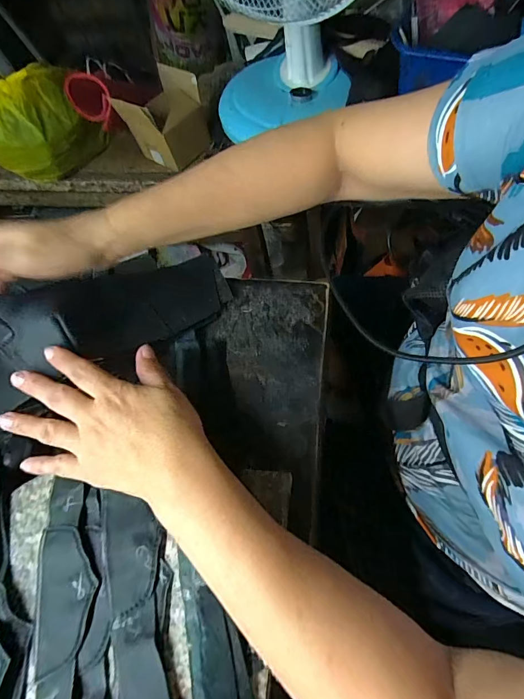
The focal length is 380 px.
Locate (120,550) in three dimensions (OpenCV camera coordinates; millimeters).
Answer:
(-101, 147, 332)

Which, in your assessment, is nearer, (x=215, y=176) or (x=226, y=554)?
(x=226, y=554)

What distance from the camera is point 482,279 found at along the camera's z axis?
0.241 meters

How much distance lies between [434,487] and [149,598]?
26.9cm

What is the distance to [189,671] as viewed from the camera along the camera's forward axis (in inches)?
11.84

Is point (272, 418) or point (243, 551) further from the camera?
point (272, 418)

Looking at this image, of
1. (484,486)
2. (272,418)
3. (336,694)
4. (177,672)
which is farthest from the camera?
(272,418)

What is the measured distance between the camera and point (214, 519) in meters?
0.262

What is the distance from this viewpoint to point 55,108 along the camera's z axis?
2.867 feet

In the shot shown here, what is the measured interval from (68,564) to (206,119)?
1.126m

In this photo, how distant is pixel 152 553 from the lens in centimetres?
32.9

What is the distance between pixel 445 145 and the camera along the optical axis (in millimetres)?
221

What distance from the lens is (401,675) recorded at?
230 millimetres

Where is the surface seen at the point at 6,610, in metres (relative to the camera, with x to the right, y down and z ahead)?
(-0.179, 0.183, 0.335)

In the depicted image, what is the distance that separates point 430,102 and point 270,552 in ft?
1.103

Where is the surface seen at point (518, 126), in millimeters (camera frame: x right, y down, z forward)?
(145, -126, 177)

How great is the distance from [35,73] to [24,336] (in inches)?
33.06

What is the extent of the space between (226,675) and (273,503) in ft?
0.340

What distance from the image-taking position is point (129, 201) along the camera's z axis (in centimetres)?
31.7

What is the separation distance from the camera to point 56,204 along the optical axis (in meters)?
1.093

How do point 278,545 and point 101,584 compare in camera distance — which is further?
point 101,584

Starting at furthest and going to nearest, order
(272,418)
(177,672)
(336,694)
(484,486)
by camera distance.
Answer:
(272,418), (177,672), (484,486), (336,694)

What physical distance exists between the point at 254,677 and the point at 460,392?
255mm
